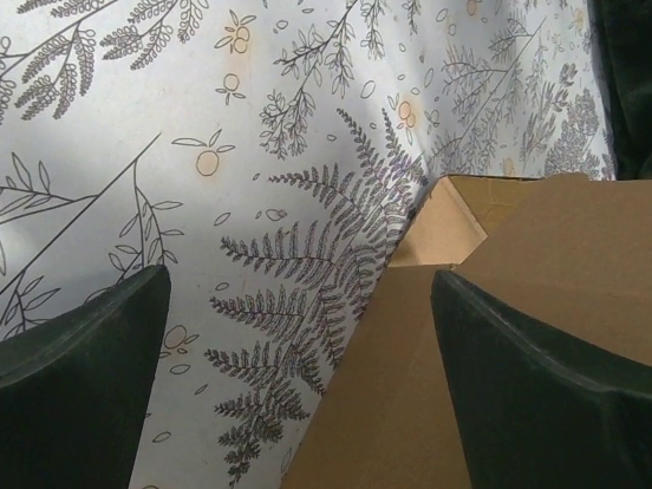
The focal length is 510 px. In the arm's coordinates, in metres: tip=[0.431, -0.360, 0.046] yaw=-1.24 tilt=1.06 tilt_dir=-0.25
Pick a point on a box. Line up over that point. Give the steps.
Box: at (636, 252)
Where the gripper would land: (234, 261)
Gap right in the image ~ 0.057 m
Gap up in the image ~ 0.009 m
Image right, in the arm's axes = (cos(yaw), sin(yaw)) = (cos(-1.24), sin(-1.24)) = (0.325, -0.946)
Image up, in the arm's axes = (-sin(yaw), cos(yaw)) = (0.946, 0.325)
Move = gap right * image right + gap up * image up = 0.057 * (0.325, -0.946) + 0.009 * (0.946, 0.325) = (0.027, -0.051) m
Goal = tip + move = (0.431, -0.360) + (0.027, -0.051) = (0.458, -0.411) m
Length of the move = sqrt(0.027**2 + (-0.051)**2) = 0.058 m
Lined up before moving (within 0.02 m)? 0.058 >= 0.02, so no
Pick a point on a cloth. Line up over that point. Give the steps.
Cloth: at (113, 98)
Where the gripper would land: (234, 261)
Gap right in the image ~ -0.042 m
Gap up in the image ~ 0.050 m
Image right, in the arm's axes = (cos(yaw), sin(yaw)) = (cos(-1.24), sin(-1.24)) = (0.325, -0.946)
Image up, in the arm's axes = (-sin(yaw), cos(yaw)) = (0.946, 0.325)
Move = gap right * image right + gap up * image up = -0.042 * (0.325, -0.946) + 0.050 * (0.946, 0.325) = (0.034, 0.056) m
Goal = tip + move = (0.431, -0.360) + (0.034, 0.056) = (0.465, -0.304) m
Length of the move = sqrt(0.034**2 + 0.056**2) = 0.066 m
Lined up before moving (within 0.02 m)? 0.066 >= 0.02, so no
